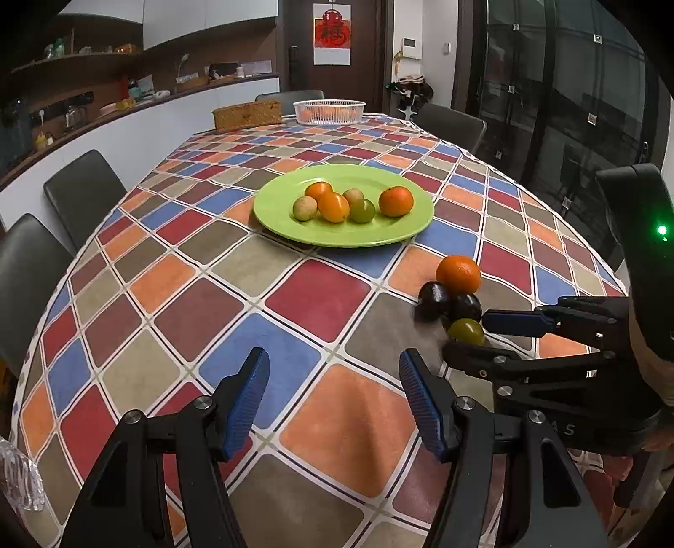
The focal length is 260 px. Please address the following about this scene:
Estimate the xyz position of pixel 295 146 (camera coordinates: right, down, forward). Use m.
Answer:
(-0.090, -0.329, 0.542)

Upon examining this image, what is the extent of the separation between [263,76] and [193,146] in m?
1.306

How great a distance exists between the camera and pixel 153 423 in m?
0.064

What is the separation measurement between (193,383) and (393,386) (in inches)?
5.43

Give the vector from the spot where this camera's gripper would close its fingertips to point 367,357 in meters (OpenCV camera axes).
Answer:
(0.024, 0.014, 0.044)

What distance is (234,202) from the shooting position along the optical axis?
339 mm

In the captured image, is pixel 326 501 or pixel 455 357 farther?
pixel 455 357

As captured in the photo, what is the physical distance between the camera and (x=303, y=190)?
1.119ft

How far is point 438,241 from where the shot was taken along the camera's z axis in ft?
0.889

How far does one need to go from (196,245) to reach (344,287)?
18.0 centimetres

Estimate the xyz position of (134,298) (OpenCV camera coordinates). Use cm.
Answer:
(-20.6, 1.2, 20.9)

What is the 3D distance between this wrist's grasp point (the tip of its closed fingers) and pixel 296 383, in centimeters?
4.7

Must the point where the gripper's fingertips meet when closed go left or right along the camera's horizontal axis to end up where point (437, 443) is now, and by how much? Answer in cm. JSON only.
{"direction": "right", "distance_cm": 3.2}

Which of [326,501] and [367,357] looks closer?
[326,501]

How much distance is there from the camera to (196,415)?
6.8 centimetres

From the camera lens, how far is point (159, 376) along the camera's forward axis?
6.11 inches

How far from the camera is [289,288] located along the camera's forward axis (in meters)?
0.220

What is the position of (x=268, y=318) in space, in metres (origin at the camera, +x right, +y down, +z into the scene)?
(-0.051, 0.024, 0.197)

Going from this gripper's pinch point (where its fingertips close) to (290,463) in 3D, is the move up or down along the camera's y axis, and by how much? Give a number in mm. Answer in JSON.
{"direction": "down", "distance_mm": 67}

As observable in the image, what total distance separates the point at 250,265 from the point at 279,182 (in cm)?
15.8

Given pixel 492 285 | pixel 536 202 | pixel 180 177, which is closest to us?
pixel 492 285

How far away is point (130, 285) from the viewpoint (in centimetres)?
22.3

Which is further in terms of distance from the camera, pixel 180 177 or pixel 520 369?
pixel 180 177

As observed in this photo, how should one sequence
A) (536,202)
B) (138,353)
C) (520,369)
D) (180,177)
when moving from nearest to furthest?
(520,369) < (138,353) < (536,202) < (180,177)

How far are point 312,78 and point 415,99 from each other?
3.039ft

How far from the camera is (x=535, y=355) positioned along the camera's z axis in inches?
6.55

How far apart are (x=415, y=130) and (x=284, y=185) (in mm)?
689
